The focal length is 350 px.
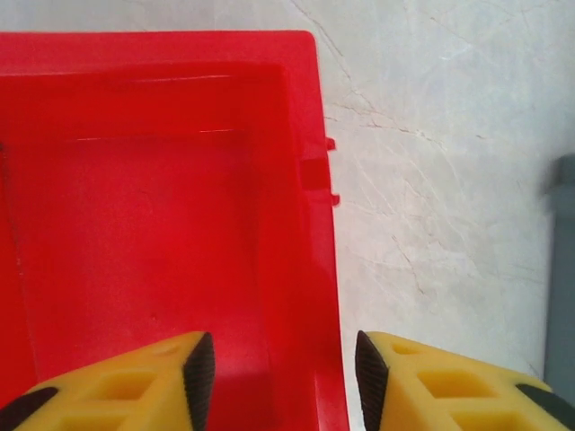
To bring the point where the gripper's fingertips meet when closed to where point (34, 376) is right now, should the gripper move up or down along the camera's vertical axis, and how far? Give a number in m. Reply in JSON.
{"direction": "down", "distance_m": 0.032}

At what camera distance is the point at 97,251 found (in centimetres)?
14.9

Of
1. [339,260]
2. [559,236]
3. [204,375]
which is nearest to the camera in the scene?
[204,375]

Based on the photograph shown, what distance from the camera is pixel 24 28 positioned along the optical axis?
0.138 metres

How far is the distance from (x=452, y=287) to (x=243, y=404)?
12.2 centimetres

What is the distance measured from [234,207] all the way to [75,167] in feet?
0.220

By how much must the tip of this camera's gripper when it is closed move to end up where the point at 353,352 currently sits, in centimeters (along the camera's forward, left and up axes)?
(8.4, -3.5, -3.3)

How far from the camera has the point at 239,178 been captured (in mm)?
157

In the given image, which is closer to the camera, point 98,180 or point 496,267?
point 98,180

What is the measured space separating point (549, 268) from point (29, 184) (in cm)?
26.6

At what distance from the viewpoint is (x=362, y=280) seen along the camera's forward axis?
0.176 meters

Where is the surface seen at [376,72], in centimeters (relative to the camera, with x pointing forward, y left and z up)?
(16.9, -4.6, 7.0)

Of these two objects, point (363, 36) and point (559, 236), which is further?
point (559, 236)

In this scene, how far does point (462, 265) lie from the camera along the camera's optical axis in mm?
187

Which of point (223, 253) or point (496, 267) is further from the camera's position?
point (496, 267)

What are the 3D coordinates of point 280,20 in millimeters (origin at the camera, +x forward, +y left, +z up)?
(158, 1, 89)

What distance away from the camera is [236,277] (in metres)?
0.161

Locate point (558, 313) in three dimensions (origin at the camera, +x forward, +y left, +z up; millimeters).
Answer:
(203, -161, -57)

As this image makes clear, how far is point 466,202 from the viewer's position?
0.607 ft

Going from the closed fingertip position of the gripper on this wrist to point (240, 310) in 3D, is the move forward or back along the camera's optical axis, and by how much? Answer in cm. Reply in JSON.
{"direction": "forward", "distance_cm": 7.0}

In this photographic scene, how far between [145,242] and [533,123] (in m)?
0.209

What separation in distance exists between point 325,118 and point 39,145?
0.402ft

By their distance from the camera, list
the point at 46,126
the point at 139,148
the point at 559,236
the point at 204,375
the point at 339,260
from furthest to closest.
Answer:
the point at 559,236 > the point at 339,260 > the point at 139,148 > the point at 46,126 > the point at 204,375

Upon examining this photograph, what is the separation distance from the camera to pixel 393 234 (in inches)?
6.99

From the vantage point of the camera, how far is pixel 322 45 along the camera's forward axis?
0.163 m

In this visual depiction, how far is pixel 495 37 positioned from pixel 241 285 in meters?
0.181

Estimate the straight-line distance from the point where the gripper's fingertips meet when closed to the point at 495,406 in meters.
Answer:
0.050
